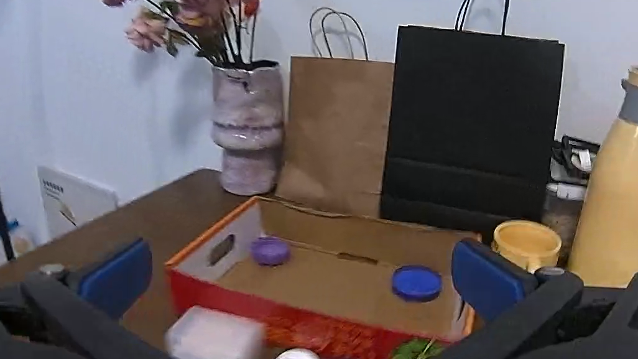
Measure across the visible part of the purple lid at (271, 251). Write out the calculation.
Actual span ≈ 5.6 cm
Opposite edges: (249, 251), (290, 251)
Span in the image = 290 - 249 = 41 px
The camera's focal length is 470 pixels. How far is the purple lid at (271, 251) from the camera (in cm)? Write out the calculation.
Distance = focal length * actual span / span in the image = 470 * 5.6 / 41 = 64.2 cm
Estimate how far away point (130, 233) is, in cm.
69.0
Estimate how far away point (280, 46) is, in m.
0.876
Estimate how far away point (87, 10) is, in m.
1.107
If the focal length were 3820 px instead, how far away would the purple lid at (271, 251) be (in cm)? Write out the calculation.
Distance = focal length * actual span / span in the image = 3820 * 5.6 / 41 = 521.8 cm
